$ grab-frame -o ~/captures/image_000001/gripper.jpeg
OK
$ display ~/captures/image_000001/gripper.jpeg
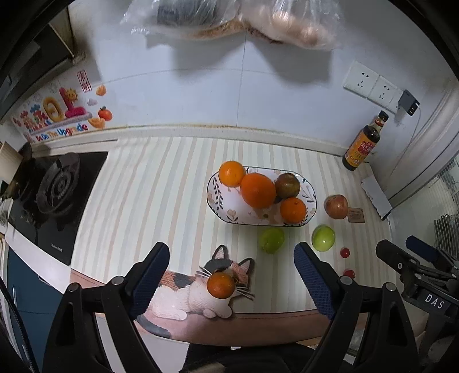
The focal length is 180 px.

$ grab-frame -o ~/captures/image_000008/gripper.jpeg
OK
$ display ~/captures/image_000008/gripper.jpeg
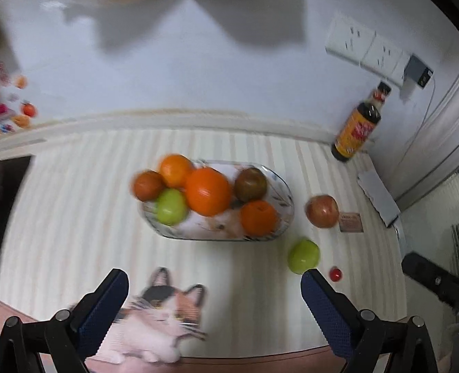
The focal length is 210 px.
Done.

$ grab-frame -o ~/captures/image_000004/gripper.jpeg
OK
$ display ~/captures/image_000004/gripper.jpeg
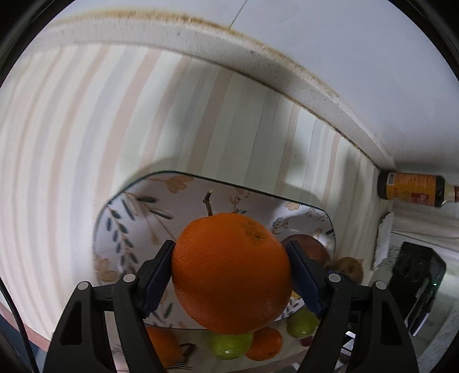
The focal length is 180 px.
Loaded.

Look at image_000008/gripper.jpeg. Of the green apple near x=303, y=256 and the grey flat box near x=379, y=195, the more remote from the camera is the grey flat box.
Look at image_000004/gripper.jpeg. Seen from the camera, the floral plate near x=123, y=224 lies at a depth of 12.4 centimetres.
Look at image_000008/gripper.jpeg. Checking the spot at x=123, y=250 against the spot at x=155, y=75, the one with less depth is the spot at x=123, y=250.
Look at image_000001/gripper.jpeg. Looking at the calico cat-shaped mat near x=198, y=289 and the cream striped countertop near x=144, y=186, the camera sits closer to the calico cat-shaped mat.
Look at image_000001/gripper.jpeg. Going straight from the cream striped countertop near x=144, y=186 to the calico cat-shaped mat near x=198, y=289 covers 29.6 centimetres.
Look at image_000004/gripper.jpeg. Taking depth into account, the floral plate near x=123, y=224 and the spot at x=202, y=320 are 9.8 centimetres apart.
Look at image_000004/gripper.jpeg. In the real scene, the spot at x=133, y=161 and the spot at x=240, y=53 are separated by 14.1 centimetres, point to point.
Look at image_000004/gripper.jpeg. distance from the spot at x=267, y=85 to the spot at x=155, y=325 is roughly 28.4 centimetres
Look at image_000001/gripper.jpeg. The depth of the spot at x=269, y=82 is 35.2 centimetres.
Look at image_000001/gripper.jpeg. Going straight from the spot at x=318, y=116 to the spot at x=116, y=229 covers 62.8 centimetres.
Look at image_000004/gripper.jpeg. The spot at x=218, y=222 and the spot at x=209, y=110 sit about 11.2 centimetres from each other.
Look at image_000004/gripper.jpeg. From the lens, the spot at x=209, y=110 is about 15.3 centimetres away.
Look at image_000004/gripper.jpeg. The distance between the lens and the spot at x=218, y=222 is 9.5 centimetres.
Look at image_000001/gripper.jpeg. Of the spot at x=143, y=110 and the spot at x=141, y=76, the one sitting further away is the spot at x=143, y=110.
